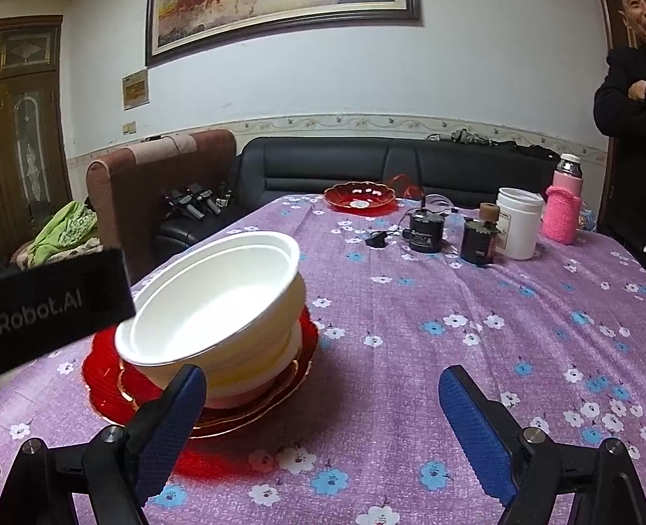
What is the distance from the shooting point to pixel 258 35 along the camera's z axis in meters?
1.59

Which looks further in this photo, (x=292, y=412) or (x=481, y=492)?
(x=292, y=412)

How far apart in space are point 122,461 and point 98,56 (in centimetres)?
325.6

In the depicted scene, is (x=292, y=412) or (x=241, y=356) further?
(x=292, y=412)

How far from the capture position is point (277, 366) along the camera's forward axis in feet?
0.67

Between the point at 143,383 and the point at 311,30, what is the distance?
6.394 feet

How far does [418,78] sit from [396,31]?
307 mm

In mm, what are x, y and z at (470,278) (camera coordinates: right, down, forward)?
(206, 21, 413)

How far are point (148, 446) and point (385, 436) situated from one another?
187mm

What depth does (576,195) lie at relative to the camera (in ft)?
1.60

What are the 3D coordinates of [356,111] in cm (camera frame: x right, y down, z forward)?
(19.0, -85.6, 166.9)

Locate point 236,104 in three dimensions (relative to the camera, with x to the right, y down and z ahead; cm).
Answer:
(-55.0, -101.8, 182.3)

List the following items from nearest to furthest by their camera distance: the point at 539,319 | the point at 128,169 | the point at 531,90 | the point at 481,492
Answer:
the point at 481,492
the point at 539,319
the point at 128,169
the point at 531,90

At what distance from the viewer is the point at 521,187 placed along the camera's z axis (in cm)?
134.7

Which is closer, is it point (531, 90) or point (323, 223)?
point (323, 223)

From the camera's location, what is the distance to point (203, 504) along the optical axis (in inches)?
5.96

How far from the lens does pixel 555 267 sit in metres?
0.44

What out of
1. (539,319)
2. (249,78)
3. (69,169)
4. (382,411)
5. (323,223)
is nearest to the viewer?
(382,411)

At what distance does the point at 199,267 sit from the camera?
27.6cm

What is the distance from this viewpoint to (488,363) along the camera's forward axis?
0.869ft

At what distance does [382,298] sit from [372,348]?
3.68 inches

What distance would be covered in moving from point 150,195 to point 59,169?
2182 millimetres

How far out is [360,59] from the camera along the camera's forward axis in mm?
1529
